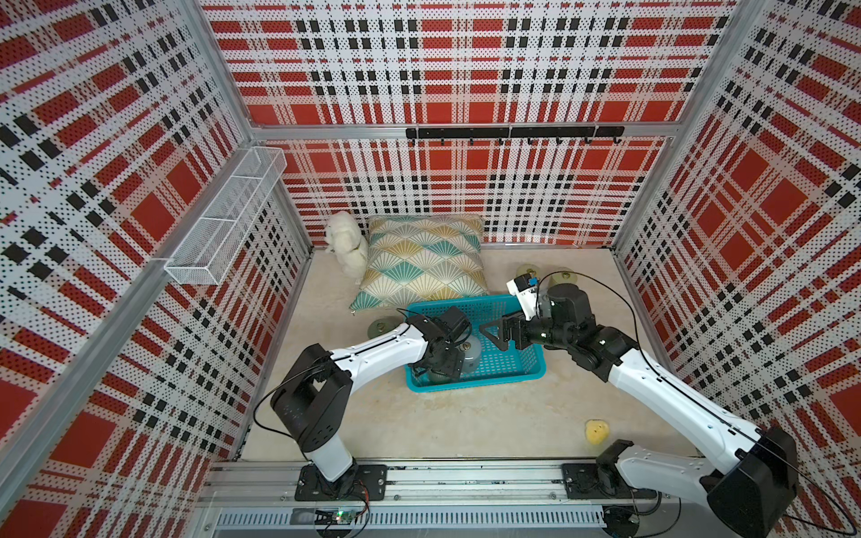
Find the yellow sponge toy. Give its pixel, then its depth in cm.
(596, 430), 80.1 cm
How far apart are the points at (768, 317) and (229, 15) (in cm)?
133.5
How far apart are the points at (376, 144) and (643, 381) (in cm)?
88.8
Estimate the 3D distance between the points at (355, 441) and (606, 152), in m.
1.074
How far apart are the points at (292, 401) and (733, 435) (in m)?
0.591
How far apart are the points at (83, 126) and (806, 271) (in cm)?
126.7
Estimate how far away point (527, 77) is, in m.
0.828
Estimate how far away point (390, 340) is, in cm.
56.7
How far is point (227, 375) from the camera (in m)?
0.840
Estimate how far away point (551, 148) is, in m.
0.989
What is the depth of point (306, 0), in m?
0.707
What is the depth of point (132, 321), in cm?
55.7
